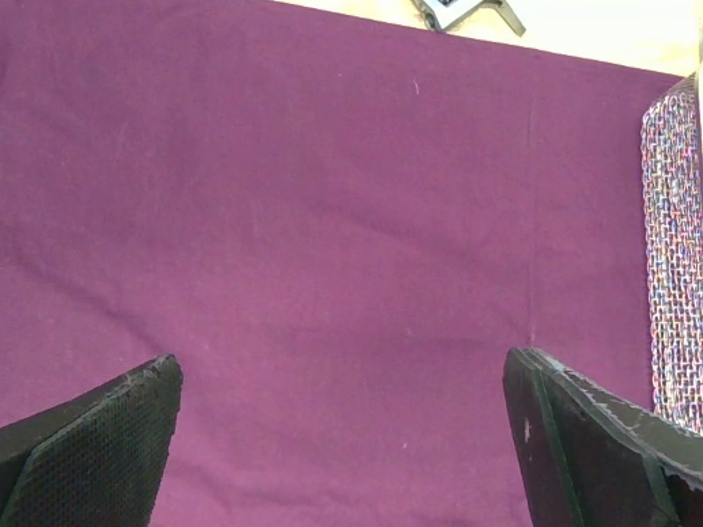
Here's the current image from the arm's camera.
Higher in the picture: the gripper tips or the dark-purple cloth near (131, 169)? The dark-purple cloth near (131, 169).
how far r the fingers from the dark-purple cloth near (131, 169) Approximately 22.5 centimeters.
